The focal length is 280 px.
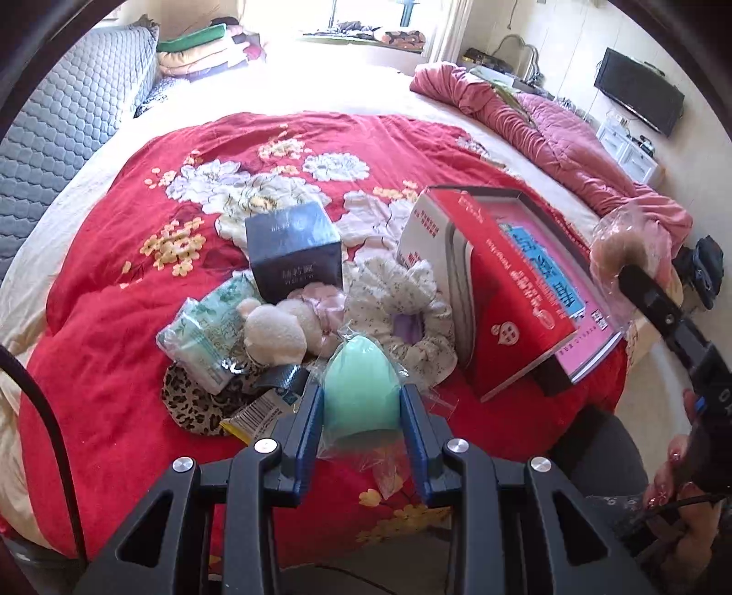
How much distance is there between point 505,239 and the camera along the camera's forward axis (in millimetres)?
220

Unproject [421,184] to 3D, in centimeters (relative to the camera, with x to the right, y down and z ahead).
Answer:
(9.3, -21.7, 40.7)

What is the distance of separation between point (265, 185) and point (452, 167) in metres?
0.345

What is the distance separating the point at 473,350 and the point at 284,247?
171mm

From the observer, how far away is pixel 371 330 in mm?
198

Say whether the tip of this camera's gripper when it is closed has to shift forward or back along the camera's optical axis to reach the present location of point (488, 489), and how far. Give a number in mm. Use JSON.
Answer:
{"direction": "back", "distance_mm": 73}

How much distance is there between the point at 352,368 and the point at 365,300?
0.084 m

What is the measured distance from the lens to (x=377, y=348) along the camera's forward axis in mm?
130

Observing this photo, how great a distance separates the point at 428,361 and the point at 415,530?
0.152 meters

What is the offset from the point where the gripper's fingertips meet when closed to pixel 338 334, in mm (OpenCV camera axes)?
(-18, -24, 73)

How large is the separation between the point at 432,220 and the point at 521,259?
0.281 ft

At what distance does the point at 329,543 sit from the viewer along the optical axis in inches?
6.50

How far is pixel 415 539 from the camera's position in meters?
0.506

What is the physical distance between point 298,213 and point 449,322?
0.161m

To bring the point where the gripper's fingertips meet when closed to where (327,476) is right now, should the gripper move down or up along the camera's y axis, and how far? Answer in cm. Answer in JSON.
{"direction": "down", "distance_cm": 7.6}

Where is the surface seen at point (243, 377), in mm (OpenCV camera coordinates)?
(-80, 39, 173)

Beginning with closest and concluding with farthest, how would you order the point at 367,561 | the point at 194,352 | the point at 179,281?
the point at 194,352 → the point at 179,281 → the point at 367,561

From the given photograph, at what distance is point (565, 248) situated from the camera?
1.197ft

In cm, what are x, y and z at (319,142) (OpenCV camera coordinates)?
(-8.4, -34.0, 45.6)

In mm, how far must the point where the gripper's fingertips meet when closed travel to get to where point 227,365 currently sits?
97

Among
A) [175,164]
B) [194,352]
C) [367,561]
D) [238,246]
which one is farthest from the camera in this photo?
[367,561]

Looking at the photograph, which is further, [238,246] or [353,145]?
[353,145]

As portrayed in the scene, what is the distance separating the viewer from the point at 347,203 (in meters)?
0.335

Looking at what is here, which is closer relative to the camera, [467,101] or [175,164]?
[175,164]

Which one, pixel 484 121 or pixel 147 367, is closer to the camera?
pixel 147 367

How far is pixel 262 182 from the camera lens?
35.0 centimetres

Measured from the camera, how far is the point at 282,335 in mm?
173
